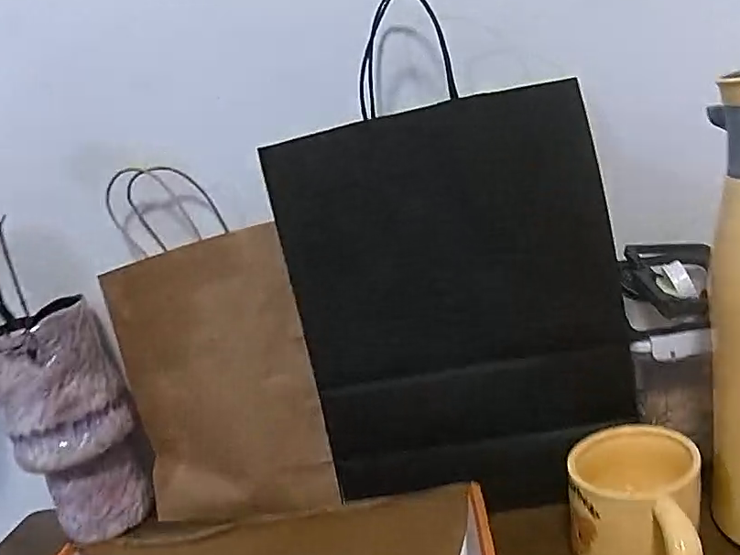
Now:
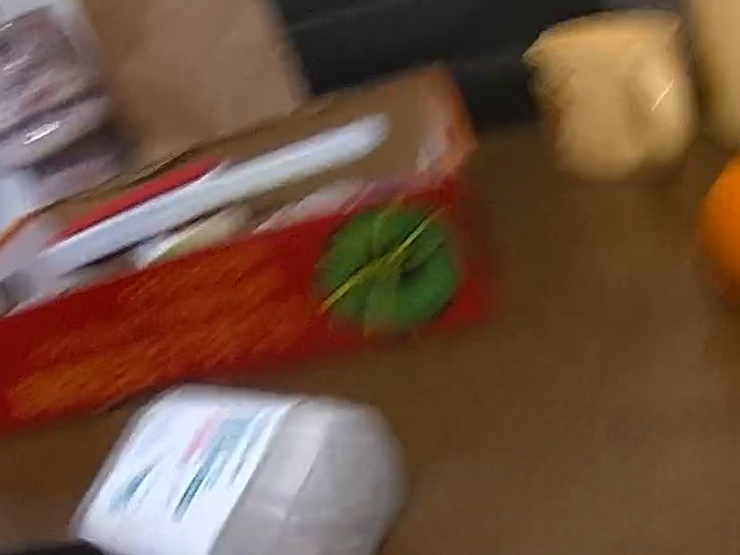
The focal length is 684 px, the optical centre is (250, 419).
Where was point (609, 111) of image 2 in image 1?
[635, 538]
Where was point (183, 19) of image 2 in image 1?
[224, 351]
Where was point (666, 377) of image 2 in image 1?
out of view
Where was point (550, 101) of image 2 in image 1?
[583, 520]
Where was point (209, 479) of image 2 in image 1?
out of view
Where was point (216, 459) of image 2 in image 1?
out of view
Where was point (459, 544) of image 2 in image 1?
out of view
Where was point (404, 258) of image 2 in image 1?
out of view
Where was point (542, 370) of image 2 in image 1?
out of view
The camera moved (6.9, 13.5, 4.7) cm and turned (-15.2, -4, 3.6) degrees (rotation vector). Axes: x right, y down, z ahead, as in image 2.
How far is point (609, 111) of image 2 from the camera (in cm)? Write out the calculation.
In image 1: (635, 538)
Lens distortion: too large to triangulate
Estimated depth ≈ 31.8 cm
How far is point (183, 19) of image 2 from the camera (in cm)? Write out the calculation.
In image 1: (224, 351)
Lens distortion: too large to triangulate
Estimated depth ≈ 52.9 cm
